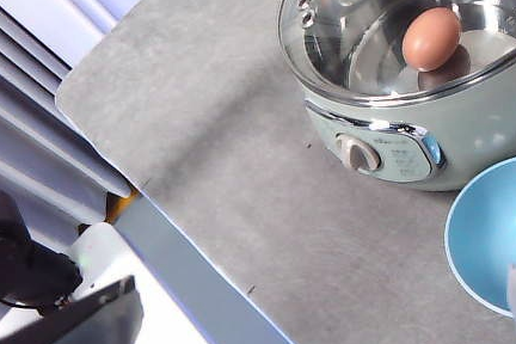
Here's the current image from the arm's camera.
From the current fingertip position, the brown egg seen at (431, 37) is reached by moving 0.083 m to the right, 0.026 m up and 0.337 m forward.
